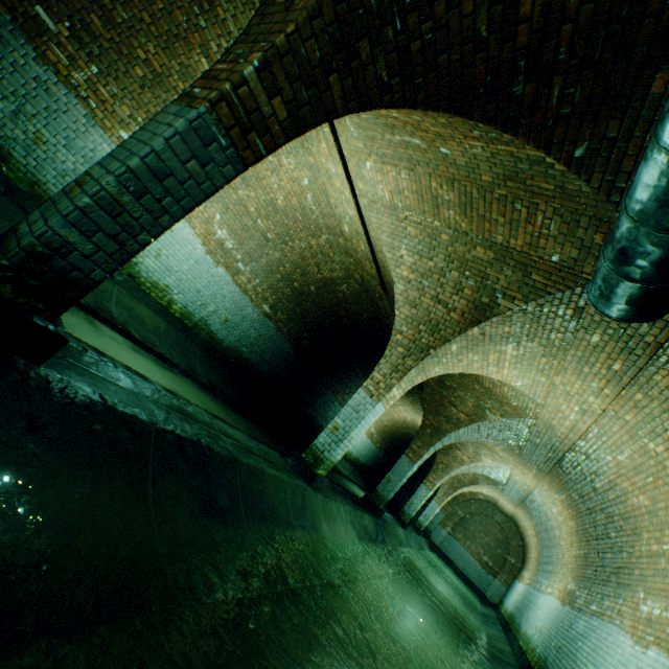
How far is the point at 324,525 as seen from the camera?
5398mm

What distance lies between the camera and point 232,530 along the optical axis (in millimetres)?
3059

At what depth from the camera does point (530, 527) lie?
1600 centimetres

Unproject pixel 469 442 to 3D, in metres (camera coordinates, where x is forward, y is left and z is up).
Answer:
(13.20, -5.34, -4.27)

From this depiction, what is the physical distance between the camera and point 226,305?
8867 mm

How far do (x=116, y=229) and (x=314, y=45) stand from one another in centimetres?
177

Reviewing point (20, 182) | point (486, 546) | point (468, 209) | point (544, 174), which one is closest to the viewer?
point (544, 174)

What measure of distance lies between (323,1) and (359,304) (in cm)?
854

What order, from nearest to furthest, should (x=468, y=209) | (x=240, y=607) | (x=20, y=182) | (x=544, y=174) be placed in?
(x=240, y=607) < (x=544, y=174) < (x=468, y=209) < (x=20, y=182)

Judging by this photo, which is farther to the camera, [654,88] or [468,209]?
[468,209]

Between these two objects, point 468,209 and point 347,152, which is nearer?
point 468,209

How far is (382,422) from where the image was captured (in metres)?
19.6

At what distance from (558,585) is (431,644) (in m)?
6.91

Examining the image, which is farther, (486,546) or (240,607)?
(486,546)

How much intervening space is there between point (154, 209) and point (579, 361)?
584 cm

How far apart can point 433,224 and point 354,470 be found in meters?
17.8

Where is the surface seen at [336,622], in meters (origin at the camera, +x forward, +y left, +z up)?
(3.64, -0.02, -3.13)

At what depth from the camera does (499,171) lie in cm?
376

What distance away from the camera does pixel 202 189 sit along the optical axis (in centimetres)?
231

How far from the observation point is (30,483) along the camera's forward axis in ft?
5.70

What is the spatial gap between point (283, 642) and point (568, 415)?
632 centimetres

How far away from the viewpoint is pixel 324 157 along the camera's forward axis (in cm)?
600

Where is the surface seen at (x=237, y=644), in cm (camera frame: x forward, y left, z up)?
(227, 66, -210)
